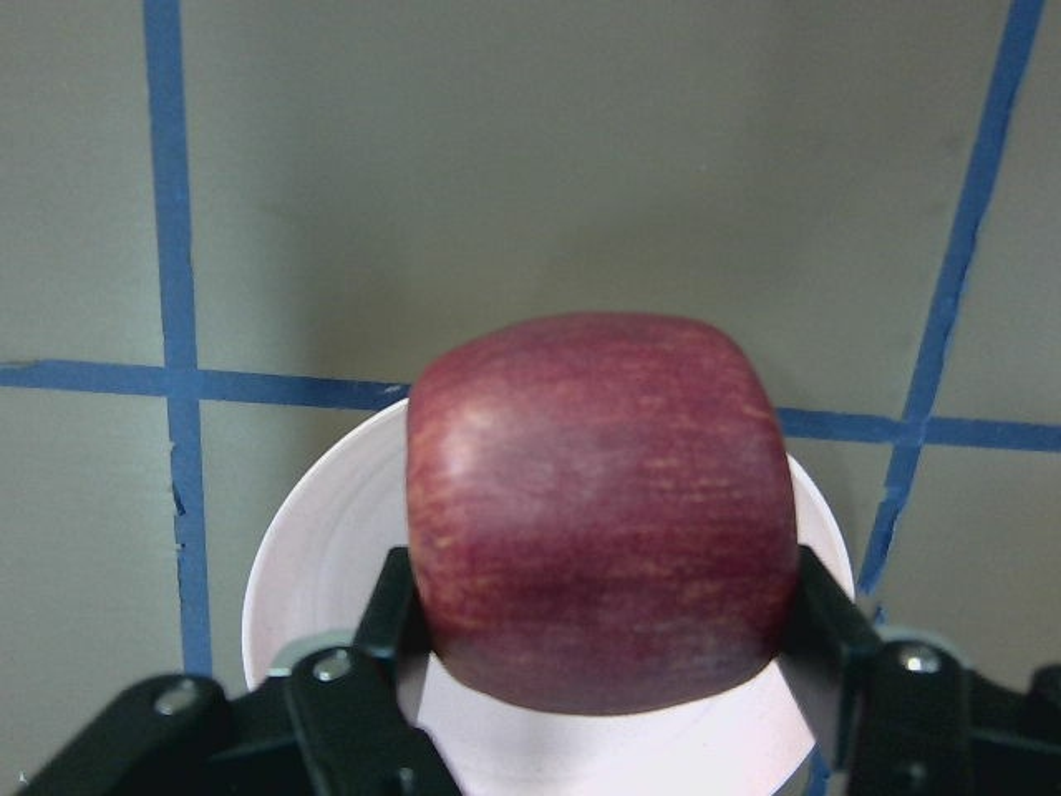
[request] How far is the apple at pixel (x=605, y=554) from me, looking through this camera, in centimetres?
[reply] 12.5
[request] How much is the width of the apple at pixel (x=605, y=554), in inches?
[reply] 2.6
